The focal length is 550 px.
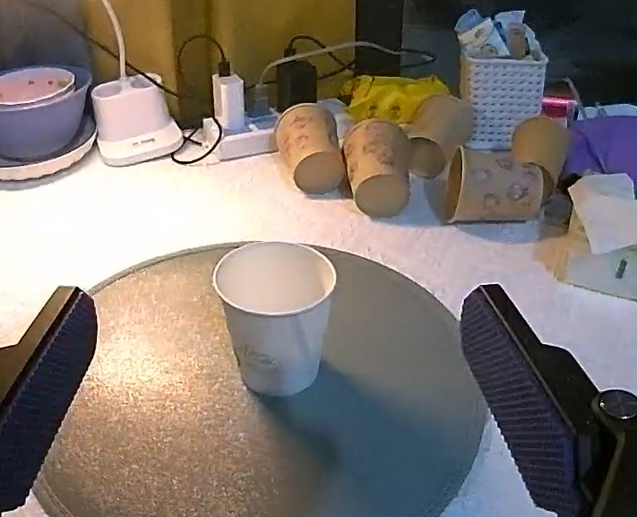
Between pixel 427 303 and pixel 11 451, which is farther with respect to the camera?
pixel 427 303

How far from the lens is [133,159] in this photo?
1.996 feet

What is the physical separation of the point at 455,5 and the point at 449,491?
662 mm

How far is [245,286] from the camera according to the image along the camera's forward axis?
1.141ft

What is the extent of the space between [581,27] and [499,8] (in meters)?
0.185

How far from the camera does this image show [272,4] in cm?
60.4

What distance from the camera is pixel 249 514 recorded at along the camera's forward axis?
0.280 meters

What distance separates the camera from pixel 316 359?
0.344 meters

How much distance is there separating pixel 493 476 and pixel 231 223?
1.089ft

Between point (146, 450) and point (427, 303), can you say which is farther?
point (427, 303)

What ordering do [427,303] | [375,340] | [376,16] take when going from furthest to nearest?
[376,16] > [427,303] > [375,340]

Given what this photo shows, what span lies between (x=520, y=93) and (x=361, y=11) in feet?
0.748

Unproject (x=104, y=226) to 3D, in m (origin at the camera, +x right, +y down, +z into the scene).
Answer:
(-0.206, -0.026, 0.507)

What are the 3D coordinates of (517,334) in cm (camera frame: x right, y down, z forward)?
(3.7, 1.6, 10.0)

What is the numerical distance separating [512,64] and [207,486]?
528mm

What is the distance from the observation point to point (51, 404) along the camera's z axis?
93 millimetres

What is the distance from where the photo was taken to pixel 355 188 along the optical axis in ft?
1.669

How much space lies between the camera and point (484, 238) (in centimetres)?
49.8

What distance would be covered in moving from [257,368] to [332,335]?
8.1 cm

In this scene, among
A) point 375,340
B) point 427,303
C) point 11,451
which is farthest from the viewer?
point 427,303

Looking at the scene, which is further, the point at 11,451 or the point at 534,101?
the point at 534,101

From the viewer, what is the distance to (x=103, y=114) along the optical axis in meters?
0.607

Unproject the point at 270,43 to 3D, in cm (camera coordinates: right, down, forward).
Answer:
(-5.8, -26.2, 63.7)
